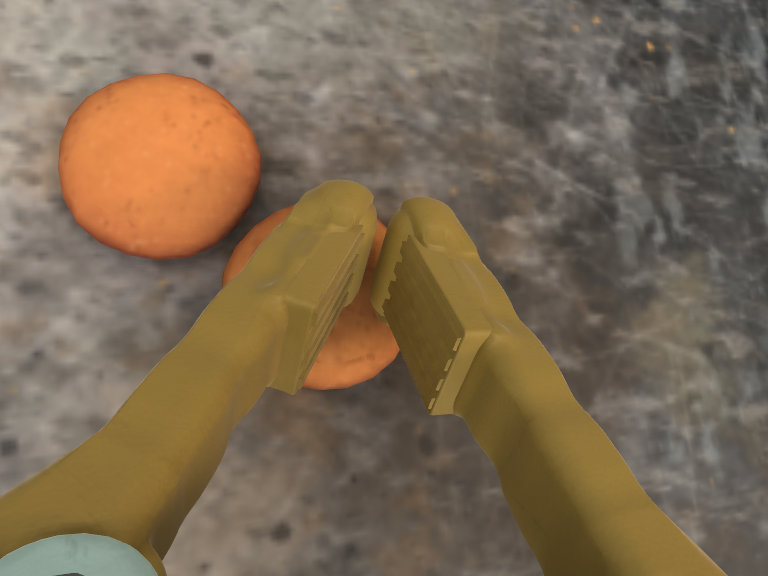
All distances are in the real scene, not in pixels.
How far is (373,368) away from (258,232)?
4.3 cm

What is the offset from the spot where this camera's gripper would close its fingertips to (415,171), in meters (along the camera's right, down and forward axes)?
(0.011, -0.022, 0.028)

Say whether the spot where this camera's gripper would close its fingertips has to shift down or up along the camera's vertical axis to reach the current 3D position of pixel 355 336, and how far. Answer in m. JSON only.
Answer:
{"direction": "down", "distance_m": 0.022}

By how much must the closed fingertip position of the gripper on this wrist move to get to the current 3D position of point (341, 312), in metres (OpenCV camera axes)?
(-0.007, 0.016, 0.004)

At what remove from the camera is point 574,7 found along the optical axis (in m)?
0.19

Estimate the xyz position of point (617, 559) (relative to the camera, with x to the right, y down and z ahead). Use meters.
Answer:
(0.029, 0.034, 0.074)

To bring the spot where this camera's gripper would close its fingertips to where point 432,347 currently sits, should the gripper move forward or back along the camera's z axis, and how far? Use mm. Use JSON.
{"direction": "back", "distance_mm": 27}

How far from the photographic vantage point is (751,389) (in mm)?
171

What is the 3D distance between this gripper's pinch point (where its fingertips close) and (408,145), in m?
0.04

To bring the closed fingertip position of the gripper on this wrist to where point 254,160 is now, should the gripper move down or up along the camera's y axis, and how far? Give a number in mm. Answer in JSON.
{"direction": "up", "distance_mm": 21}

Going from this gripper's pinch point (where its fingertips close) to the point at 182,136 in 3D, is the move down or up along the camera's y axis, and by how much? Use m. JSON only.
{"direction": "up", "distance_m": 0.026}

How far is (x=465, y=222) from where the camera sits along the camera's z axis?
0.16 m

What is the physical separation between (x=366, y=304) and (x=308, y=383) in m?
0.02

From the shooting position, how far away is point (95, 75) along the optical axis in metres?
0.15

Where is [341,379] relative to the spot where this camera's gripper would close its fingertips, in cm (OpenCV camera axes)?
(-0.8, 3.2, 0.5)

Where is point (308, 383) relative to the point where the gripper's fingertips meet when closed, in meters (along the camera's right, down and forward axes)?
(-0.015, 0.033, 0.005)

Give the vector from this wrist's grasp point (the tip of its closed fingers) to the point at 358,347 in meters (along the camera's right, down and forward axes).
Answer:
(-0.003, 0.024, 0.004)

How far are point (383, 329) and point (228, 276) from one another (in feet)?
0.13

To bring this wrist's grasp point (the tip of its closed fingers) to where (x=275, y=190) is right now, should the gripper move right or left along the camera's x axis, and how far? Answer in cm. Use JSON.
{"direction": "left", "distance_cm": 2.6}

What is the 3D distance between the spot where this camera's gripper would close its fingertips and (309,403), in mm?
43
